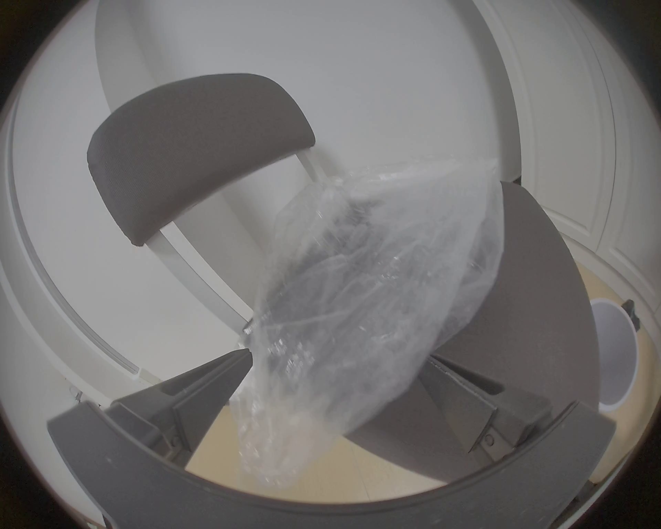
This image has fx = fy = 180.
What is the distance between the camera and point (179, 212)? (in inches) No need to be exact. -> 7
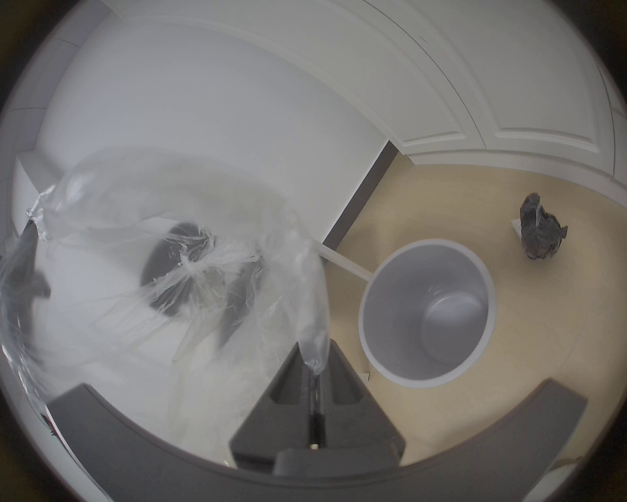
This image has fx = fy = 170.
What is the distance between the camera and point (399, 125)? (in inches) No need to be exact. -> 19
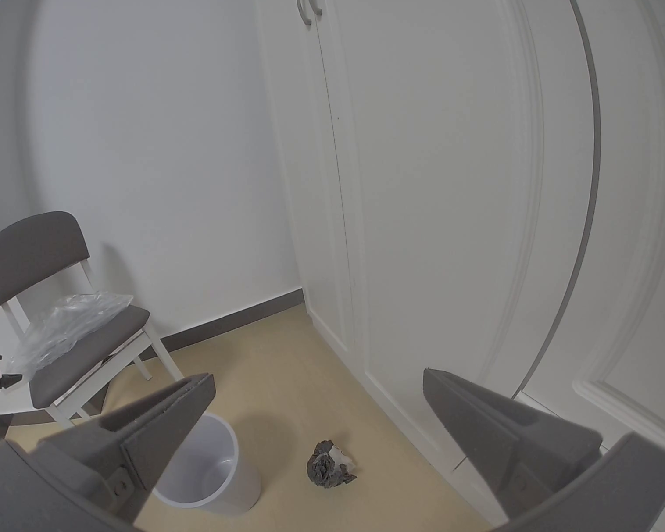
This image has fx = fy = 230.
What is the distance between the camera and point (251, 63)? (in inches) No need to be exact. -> 28
